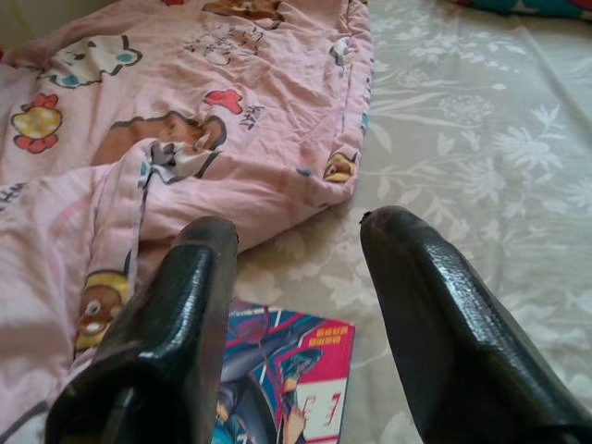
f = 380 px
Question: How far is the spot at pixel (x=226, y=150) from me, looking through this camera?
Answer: Maybe 471 millimetres.

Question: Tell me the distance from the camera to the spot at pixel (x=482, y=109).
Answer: Estimated at 592 millimetres.

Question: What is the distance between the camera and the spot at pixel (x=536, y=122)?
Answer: Roughly 566 millimetres.

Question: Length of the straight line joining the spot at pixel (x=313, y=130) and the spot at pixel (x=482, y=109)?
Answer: Around 289 millimetres.

